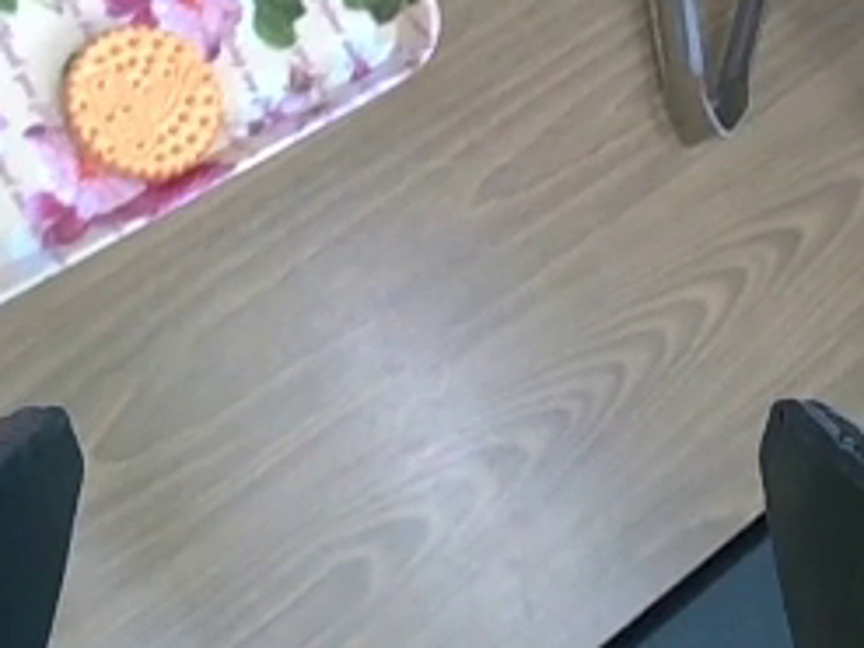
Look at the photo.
For the orange dotted cookie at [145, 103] to end up horizontally centred in the image, which way sideways does it need to move?
Right
Would the robot find the orange dotted cookie narrow enough for its fingers, which open to 1 inch? (yes/no)
No
